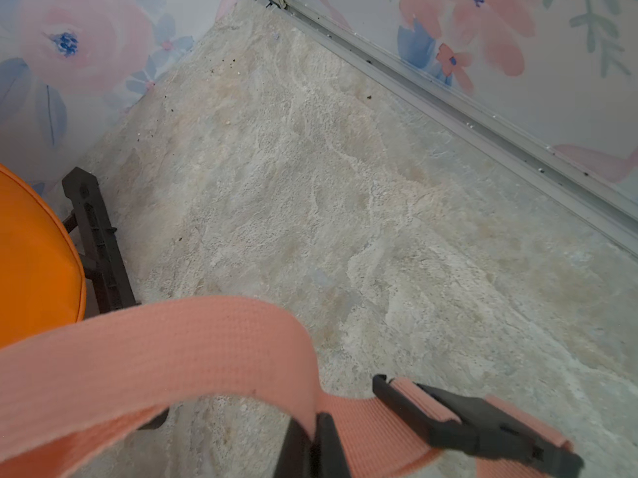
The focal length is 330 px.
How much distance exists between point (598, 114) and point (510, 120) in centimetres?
7.6

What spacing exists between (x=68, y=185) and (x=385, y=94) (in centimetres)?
38.8

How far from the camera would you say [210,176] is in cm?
37.2

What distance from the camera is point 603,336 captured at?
20.8 centimetres

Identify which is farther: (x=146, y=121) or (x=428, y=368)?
(x=146, y=121)

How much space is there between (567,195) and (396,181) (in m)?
0.131

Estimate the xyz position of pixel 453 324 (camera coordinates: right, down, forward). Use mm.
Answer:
(97, 58, 237)

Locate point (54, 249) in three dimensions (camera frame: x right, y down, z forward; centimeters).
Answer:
(-19.2, 0.7, 23.8)

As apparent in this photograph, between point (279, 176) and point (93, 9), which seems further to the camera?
point (93, 9)

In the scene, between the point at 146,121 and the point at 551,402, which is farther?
the point at 146,121

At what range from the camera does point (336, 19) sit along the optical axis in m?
0.431

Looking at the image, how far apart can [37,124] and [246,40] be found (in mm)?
291

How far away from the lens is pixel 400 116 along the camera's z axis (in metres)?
0.319

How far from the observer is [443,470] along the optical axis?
20.8 centimetres

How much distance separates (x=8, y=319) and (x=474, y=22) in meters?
0.405

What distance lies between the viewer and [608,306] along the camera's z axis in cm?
21.3

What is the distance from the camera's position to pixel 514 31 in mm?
240

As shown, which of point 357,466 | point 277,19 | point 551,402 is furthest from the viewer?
point 277,19

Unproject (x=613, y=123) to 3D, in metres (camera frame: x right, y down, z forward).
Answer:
(0.201, -0.074, 0.226)

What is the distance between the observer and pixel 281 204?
32.5cm

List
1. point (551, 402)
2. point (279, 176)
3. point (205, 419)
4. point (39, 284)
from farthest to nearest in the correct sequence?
point (279, 176) → point (205, 419) → point (39, 284) → point (551, 402)

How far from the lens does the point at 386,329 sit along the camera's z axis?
0.251 m

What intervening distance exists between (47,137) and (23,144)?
0.094ft
